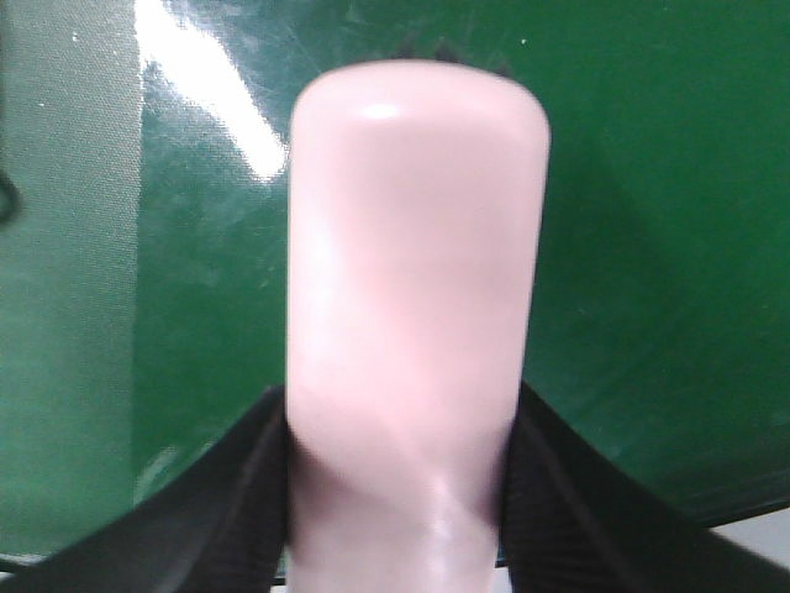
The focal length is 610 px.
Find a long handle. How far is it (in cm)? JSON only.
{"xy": [417, 157], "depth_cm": 9.0}
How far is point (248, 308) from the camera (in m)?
0.254
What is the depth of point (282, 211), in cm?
24.4
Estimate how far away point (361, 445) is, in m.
0.091
